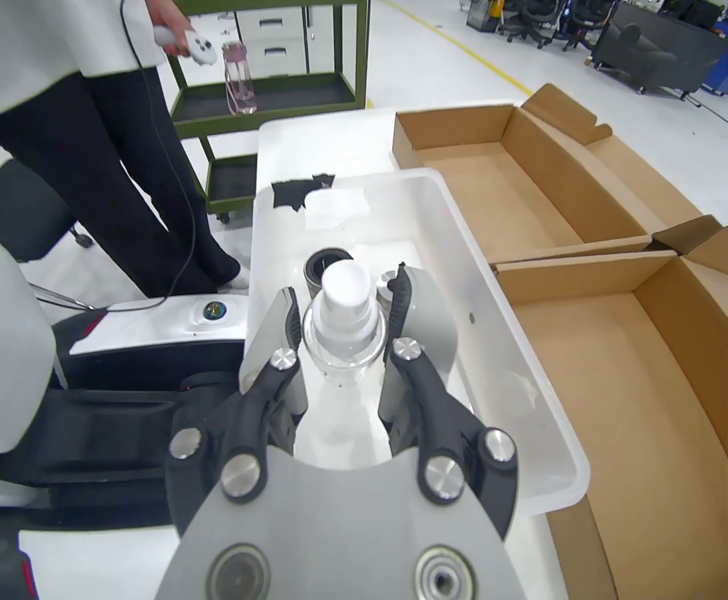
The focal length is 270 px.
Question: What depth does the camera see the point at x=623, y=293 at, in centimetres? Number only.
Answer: 29.9

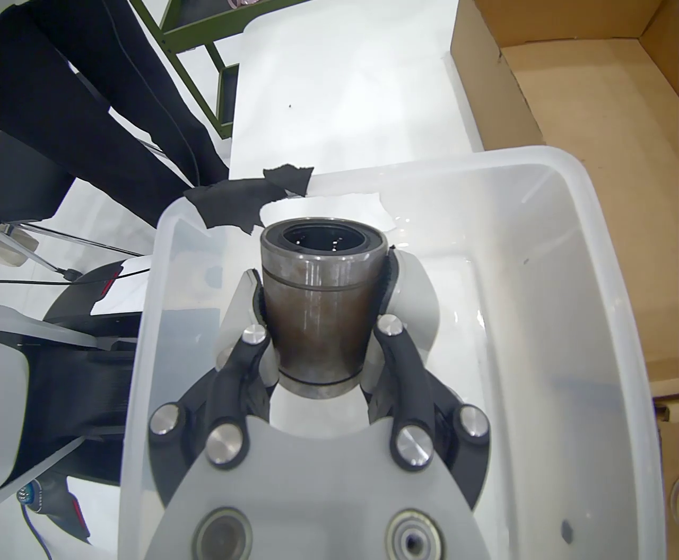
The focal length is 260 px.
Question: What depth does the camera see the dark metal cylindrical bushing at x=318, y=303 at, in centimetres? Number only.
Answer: 9.0

